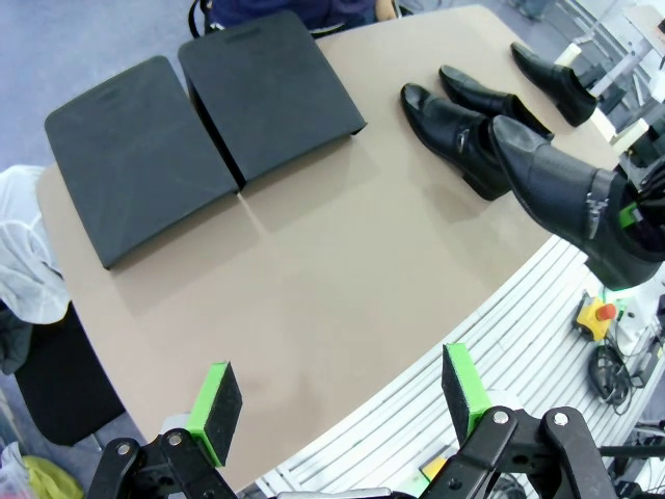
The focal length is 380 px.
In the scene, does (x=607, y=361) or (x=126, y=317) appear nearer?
(x=126, y=317)

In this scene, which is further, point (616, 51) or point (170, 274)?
point (616, 51)

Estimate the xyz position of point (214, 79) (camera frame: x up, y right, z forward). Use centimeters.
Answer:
(26.0, -18.0, 49.4)

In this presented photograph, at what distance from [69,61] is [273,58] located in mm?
1966

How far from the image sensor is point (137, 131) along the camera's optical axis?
451 millimetres

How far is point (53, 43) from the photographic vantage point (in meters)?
1.60

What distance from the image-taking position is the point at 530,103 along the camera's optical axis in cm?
76.4

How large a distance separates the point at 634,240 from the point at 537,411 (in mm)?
516

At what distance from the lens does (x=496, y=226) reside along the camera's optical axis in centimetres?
63.2

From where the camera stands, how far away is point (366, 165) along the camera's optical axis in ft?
2.02

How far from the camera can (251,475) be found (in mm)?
440

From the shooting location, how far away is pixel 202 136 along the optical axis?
0.48 m

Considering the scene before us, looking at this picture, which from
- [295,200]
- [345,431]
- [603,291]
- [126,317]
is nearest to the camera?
[126,317]

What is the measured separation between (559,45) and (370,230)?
3157mm

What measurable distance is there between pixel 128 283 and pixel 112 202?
4.74 inches

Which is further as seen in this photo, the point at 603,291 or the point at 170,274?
the point at 603,291

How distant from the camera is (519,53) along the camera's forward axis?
78.5cm

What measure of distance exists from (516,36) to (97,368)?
147.7 centimetres

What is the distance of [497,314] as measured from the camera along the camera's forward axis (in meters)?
0.73

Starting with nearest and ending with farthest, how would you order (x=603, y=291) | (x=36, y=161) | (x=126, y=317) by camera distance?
(x=126, y=317)
(x=603, y=291)
(x=36, y=161)

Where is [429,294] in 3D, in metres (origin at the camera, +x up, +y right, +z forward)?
(-0.058, 0.142, 0.567)

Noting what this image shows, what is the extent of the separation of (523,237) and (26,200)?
1049 mm

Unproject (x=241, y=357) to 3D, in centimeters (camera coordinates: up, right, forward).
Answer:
(-13.6, -12.9, 48.8)
